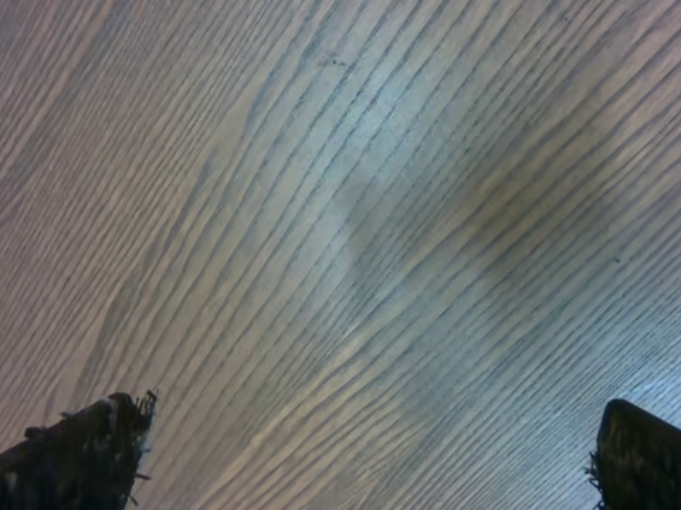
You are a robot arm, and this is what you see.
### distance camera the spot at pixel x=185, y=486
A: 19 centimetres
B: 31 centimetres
B

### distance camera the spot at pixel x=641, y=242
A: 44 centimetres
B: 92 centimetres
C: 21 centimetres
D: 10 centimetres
C

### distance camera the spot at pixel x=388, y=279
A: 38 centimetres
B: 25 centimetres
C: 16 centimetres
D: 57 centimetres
B

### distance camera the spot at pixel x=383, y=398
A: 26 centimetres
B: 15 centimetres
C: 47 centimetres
A

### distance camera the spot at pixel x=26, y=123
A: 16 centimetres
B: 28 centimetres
B

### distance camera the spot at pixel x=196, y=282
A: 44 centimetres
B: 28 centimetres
B

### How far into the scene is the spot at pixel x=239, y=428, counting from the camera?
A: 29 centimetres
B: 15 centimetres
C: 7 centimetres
A

